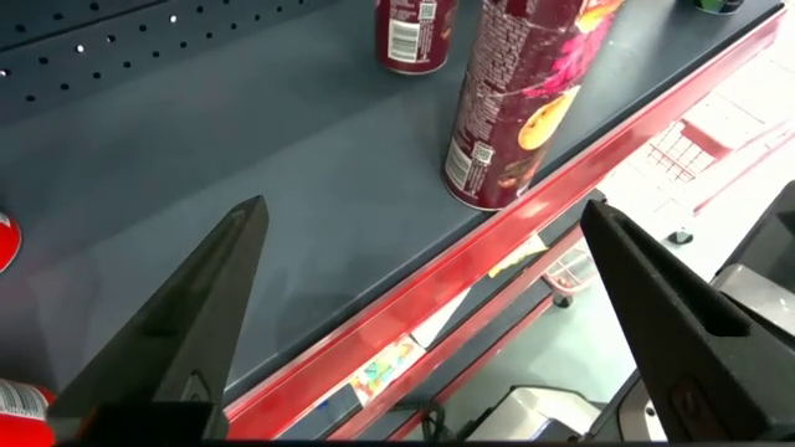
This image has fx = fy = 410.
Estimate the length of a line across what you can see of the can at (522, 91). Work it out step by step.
True size ≈ 6.4 cm
Edge pixels: (469, 66), (565, 112)
Size in pixels = √((565 − 469)² + (112 − 66)²) = 106 px
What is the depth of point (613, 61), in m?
0.402
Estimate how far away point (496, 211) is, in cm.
30.1
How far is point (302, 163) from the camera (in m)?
0.315
